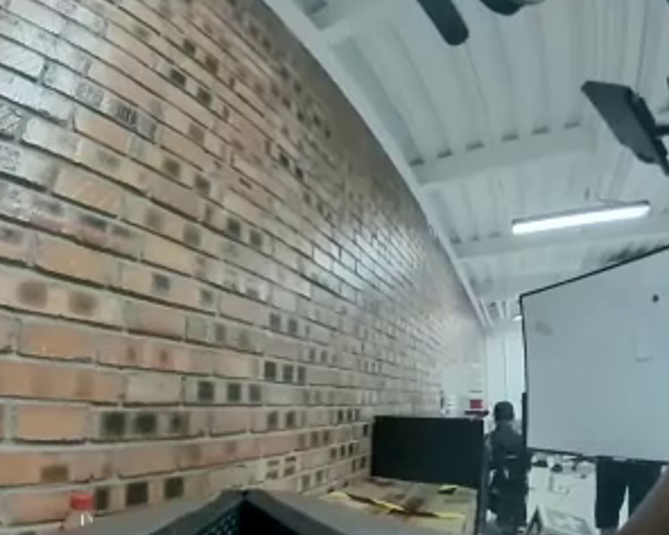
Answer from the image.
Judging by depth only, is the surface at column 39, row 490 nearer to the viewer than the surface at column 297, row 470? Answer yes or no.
yes
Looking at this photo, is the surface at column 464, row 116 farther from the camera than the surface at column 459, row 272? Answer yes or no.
no
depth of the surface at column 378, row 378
Looks like 129cm.
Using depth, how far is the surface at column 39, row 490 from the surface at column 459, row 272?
Around 388cm, point to point.
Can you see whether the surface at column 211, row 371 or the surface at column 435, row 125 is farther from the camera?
The surface at column 435, row 125 is more distant.
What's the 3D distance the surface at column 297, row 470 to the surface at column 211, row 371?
Somewhere around 39cm.
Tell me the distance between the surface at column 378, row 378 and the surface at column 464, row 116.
The distance is about 196cm.
